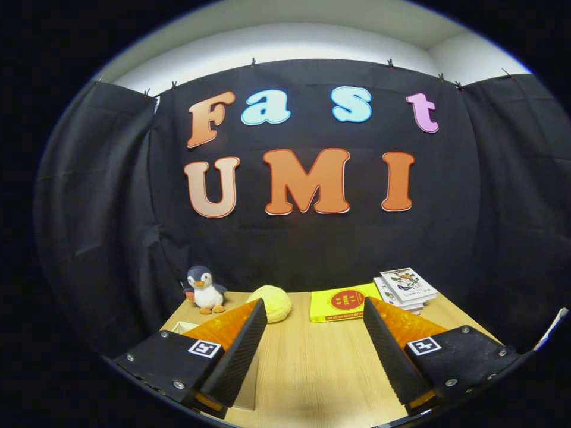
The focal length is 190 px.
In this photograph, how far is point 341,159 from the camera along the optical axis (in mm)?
776

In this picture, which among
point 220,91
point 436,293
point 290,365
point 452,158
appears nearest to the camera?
point 290,365

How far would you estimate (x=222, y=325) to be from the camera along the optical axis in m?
0.10

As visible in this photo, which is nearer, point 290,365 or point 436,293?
point 290,365

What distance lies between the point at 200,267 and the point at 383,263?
0.81 meters

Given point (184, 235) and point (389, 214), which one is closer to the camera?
point (389, 214)

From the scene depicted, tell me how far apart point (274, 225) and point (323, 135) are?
19.87 inches

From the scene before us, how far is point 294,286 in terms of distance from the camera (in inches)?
35.56

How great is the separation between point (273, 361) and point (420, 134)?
120.3cm

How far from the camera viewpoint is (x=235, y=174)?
86.6 centimetres

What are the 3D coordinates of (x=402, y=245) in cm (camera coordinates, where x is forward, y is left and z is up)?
(80.4, -55.8, -17.0)

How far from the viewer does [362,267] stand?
33.25 inches

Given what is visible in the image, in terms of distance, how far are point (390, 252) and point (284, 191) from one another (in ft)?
1.96

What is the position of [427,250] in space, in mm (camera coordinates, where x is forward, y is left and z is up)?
(789, -720, -212)

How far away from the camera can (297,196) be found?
2.738ft

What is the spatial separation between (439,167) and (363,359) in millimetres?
983

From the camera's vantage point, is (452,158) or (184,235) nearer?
(452,158)

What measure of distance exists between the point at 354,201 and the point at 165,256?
109.0 centimetres

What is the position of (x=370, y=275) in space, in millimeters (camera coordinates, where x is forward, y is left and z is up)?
(844, -406, -346)

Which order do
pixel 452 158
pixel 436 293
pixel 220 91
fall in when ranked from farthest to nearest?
pixel 220 91 > pixel 452 158 > pixel 436 293

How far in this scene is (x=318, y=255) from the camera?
86.8 centimetres

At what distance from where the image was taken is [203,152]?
888 mm

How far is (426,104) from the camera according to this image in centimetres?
64.9
